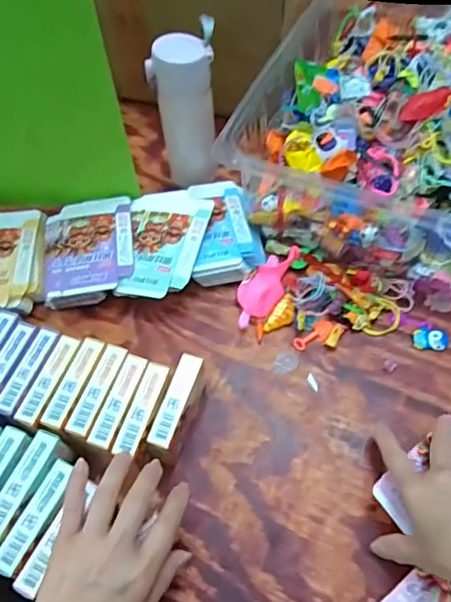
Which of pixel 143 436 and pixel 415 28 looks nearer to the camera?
pixel 143 436

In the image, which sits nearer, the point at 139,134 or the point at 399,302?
the point at 399,302

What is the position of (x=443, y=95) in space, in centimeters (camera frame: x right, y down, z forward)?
(25.6, -24.2, 57.6)

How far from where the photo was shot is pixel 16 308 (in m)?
0.568

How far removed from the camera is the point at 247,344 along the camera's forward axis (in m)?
0.563

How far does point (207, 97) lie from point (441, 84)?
0.285 m

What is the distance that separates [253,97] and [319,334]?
0.288 meters

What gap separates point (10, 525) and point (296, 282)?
0.386 meters

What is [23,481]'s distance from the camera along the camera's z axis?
429 mm

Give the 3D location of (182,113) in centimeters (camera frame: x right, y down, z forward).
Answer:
(-5.3, -22.9, 60.1)

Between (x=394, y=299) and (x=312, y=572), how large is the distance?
30.6 centimetres

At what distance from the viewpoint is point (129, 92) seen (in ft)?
2.601

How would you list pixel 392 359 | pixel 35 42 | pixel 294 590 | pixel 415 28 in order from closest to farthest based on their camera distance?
pixel 294 590
pixel 392 359
pixel 415 28
pixel 35 42

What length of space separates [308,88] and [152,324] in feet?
1.150

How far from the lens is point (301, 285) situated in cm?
60.2

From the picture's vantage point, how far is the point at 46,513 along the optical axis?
1.361ft

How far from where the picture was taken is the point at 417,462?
462mm

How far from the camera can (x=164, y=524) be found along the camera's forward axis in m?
0.383

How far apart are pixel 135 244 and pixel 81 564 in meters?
0.355

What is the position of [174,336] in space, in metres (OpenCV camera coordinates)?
(-0.059, 0.041, 0.573)

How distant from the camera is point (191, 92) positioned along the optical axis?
0.577 meters

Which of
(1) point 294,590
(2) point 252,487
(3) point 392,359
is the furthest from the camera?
(3) point 392,359
